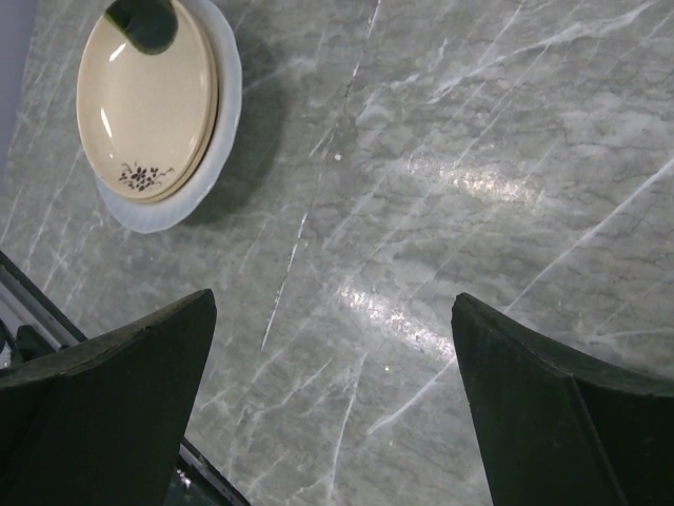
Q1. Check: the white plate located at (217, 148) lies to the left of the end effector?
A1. Yes

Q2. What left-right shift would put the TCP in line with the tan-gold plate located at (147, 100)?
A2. 15.1 cm to the left, more or less.

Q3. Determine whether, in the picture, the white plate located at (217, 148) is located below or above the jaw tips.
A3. The white plate located at (217, 148) appears above the jaw tips in the picture.

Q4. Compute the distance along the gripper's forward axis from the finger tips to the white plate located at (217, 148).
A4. About 15.1 cm along the axis.

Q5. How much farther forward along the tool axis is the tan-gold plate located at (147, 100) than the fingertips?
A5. Roughly 21.5 cm.

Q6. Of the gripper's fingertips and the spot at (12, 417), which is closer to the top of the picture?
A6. The gripper's fingertips are closer to the top edge than the spot at (12, 417).

